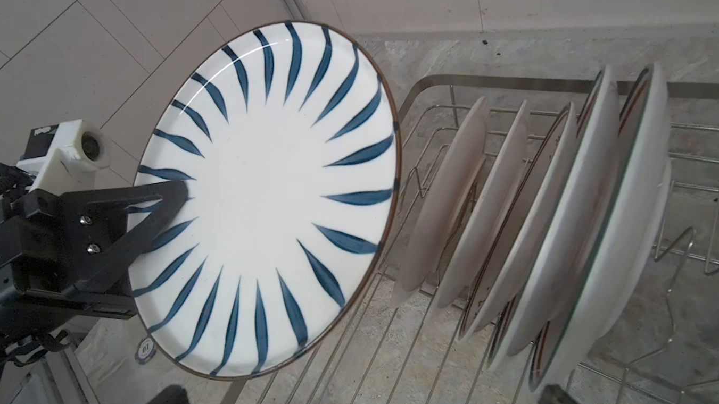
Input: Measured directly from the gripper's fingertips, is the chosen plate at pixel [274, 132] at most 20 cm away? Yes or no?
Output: Yes.
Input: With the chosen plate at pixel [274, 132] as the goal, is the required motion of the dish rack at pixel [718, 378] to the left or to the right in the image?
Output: Left.
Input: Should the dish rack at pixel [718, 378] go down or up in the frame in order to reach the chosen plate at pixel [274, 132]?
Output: Up.
